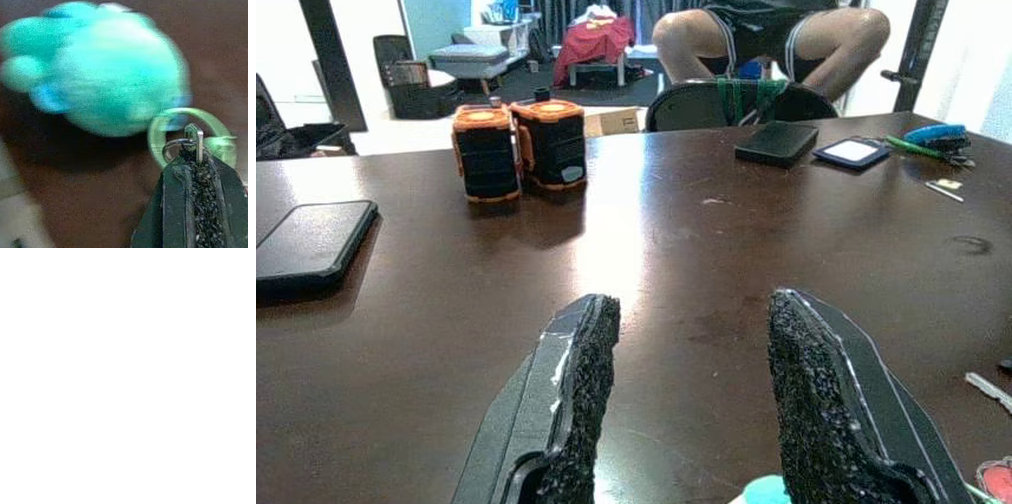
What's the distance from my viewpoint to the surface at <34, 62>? About 16.7 centimeters.
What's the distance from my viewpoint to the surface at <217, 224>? About 7.2 centimeters.
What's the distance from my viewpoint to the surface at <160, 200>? About 8.3 centimeters.
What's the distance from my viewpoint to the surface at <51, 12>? About 17.3 centimeters.
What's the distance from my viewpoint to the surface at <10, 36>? About 17.3 centimeters.
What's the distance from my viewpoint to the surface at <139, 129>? About 16.2 centimeters.
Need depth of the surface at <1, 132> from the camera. About 19.0 centimeters.
